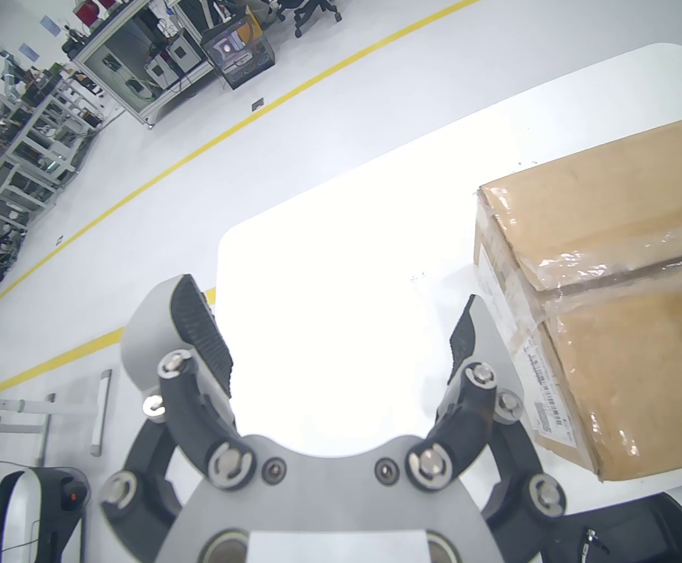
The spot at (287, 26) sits 2529 millimetres from the camera.
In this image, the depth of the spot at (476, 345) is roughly 96 millimetres.
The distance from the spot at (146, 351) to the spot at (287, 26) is 3585 millimetres.
